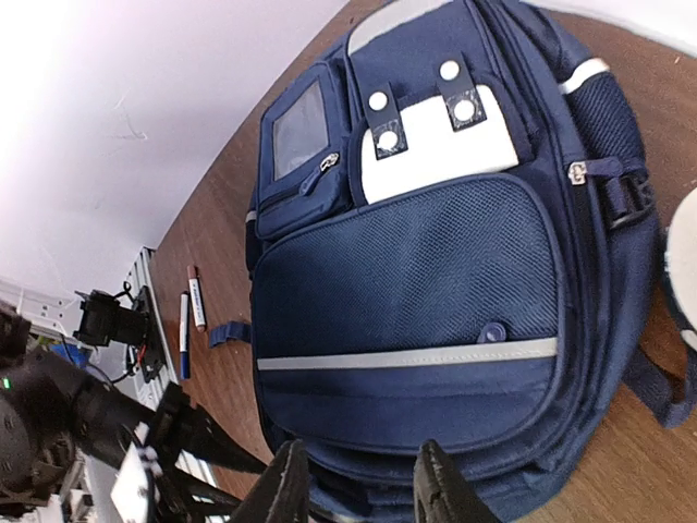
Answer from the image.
straight-line distance the spot at (539,401) to the spot at (199,256) (centimetres): 52.6
camera-to-spot at (611,84) distance (centimetres): 19.3
the spot at (199,256) camera distance (centimetres): 55.6
depth of the spot at (416,279) (centimetres): 21.5
closer to viewer the spot at (147,199) vs the spot at (539,401): spot at (539,401)
